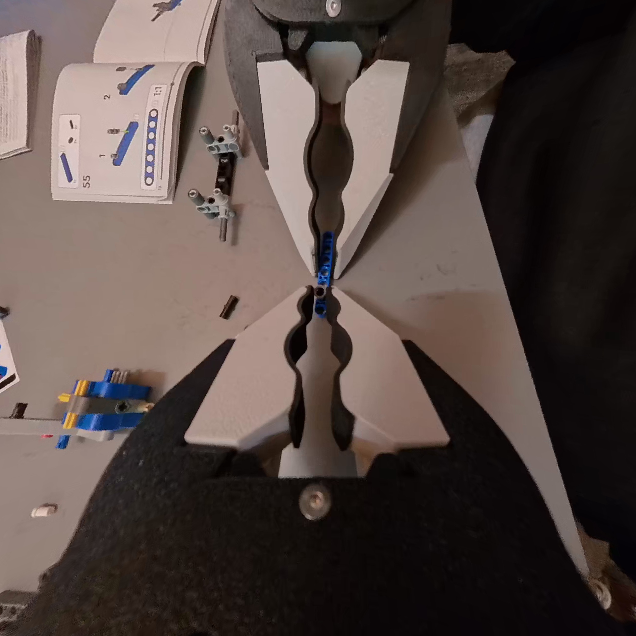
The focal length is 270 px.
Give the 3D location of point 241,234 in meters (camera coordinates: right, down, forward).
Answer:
(-0.053, -0.059, 0.187)

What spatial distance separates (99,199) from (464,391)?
0.894 feet

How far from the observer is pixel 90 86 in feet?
0.675

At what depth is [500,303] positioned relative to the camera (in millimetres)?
157

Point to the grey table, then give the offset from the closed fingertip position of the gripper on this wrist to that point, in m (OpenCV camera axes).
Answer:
(137,275), offset (-0.128, -0.016, 0.037)

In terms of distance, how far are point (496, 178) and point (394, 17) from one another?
0.133 meters

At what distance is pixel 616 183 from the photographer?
13.7 centimetres

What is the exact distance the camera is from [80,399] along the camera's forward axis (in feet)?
0.430

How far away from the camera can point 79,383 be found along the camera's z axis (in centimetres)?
13.7

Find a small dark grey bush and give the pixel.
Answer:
(320,291)

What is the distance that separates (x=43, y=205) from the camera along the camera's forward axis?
8.37 inches

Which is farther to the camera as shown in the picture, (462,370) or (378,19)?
(462,370)

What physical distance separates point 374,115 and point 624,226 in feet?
0.449

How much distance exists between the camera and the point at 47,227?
0.207 metres

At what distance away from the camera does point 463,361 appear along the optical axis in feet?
0.501

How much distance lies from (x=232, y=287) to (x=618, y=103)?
234 mm

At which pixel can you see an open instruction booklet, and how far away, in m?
(117,131), 0.200 m

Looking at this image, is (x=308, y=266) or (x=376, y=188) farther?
(x=308, y=266)

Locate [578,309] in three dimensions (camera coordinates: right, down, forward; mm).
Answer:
(140, -5, 143)

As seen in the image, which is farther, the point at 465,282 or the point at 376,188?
the point at 465,282
